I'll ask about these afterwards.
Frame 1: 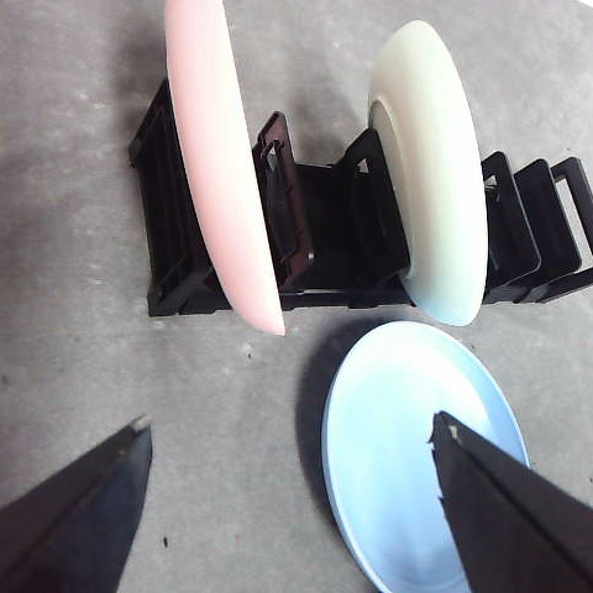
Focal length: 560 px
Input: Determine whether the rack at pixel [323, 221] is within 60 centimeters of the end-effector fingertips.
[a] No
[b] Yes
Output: [b] Yes
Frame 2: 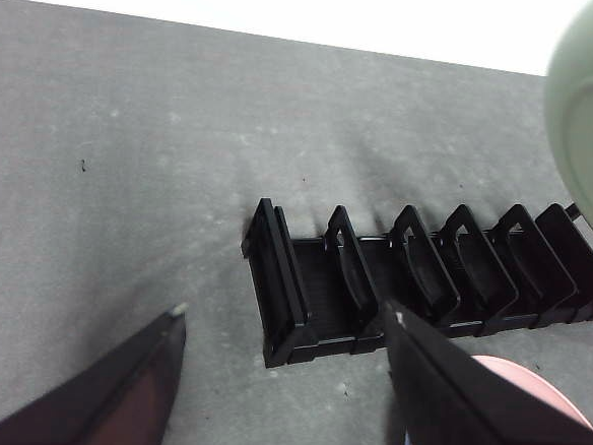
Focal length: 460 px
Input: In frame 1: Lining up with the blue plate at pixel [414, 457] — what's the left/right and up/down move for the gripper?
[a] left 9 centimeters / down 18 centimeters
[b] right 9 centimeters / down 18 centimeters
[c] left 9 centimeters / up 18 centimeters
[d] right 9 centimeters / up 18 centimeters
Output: [b] right 9 centimeters / down 18 centimeters
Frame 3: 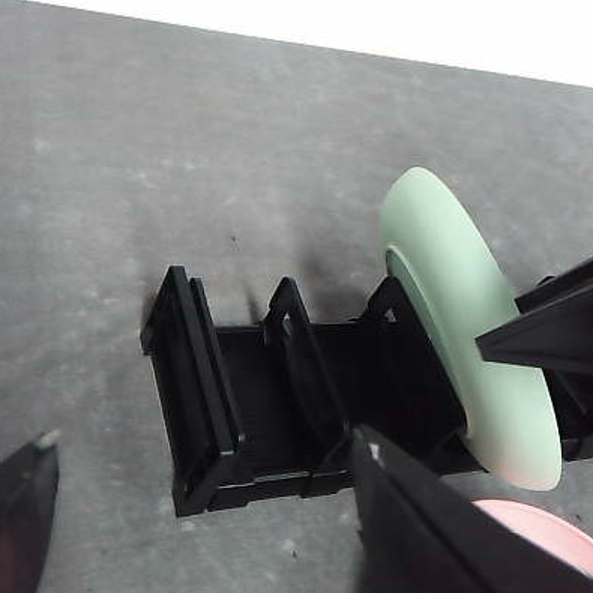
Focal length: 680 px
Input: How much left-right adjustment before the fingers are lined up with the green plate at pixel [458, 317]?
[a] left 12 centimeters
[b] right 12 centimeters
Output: [b] right 12 centimeters
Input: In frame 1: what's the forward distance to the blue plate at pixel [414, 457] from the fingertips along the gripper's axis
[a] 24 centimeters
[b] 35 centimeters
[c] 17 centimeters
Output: [a] 24 centimeters
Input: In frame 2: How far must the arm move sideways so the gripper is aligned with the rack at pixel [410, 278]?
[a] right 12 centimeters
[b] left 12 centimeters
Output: [a] right 12 centimeters
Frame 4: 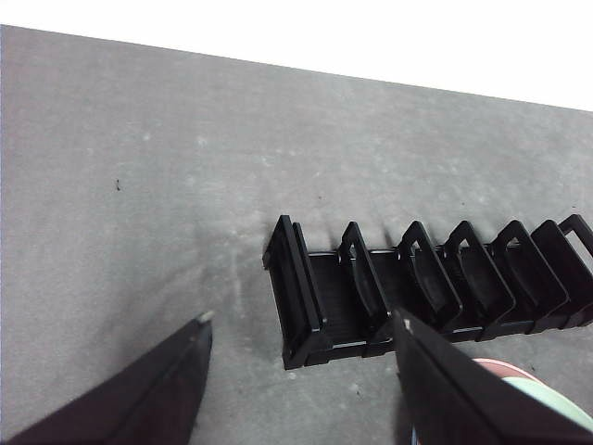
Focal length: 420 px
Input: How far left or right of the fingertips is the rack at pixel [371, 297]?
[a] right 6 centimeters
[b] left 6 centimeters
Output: [a] right 6 centimeters
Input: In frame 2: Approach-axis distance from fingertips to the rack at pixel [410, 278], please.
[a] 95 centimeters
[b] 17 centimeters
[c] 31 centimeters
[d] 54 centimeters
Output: [c] 31 centimeters
